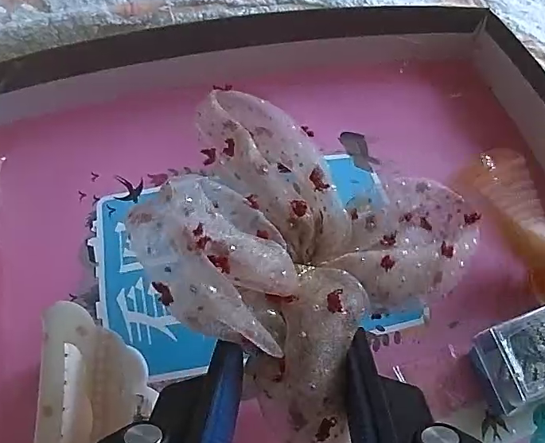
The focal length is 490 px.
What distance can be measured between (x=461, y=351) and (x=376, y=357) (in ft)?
0.11

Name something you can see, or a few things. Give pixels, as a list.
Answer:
- peach hair clip (523,223)
- small clear case (539,350)
- gauze bow (293,238)

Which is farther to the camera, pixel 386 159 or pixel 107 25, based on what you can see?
pixel 107 25

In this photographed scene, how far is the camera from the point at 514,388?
0.476ft

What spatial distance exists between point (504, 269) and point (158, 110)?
0.577 feet

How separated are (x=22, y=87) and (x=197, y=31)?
92 millimetres

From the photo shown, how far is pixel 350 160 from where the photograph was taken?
21.9cm

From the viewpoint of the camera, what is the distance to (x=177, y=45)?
226 millimetres

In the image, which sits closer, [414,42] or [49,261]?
[49,261]

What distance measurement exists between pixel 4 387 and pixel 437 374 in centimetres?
16.4

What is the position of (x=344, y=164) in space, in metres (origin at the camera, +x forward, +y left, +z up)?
(0.217, -0.032, 0.026)

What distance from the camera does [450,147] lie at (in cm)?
22.8

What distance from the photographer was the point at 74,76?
8.71 inches

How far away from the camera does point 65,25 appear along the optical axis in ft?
0.87

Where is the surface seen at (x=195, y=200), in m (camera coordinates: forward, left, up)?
(0.124, 0.020, 0.005)

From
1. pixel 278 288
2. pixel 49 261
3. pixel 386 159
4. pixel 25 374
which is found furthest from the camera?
pixel 386 159

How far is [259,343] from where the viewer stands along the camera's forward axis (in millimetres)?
99

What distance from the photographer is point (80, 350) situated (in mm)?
140
